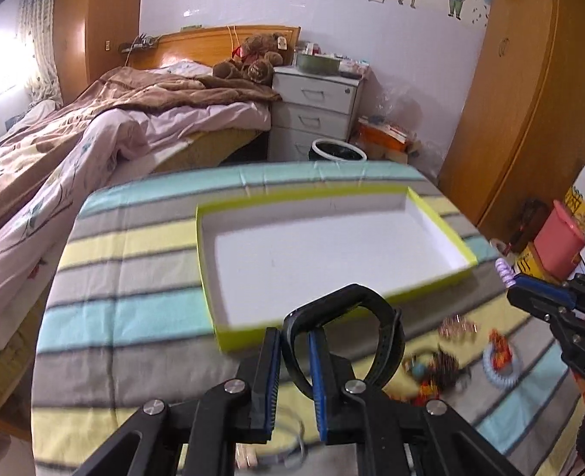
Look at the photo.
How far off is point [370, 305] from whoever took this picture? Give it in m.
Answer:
Roughly 0.130 metres from the viewpoint.
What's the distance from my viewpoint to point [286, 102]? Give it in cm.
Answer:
It's 115.3 centimetres away.
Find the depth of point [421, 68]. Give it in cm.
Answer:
Point [421, 68] sits about 118.5 centimetres away.
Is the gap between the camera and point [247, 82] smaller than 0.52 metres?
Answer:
No.
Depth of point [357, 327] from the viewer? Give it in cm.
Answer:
Roughly 21.1 centimetres.
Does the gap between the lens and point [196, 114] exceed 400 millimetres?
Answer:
Yes.
